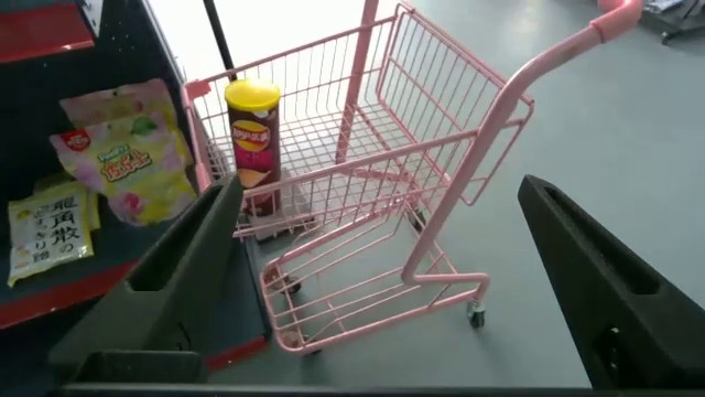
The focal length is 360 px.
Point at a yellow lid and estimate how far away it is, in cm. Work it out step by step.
Position in the image: (253, 95)
Endpoints: (225, 95), (280, 95)
Span in pixels = 280 - 225 = 55 px
True span ≈ 6.6 cm
Distance from the camera = focal length * true span / span in pixels = 360 * 6.6 / 55 = 43.2 cm
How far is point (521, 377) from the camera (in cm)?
101.1
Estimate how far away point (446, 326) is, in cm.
110.7
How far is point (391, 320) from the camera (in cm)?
97.1
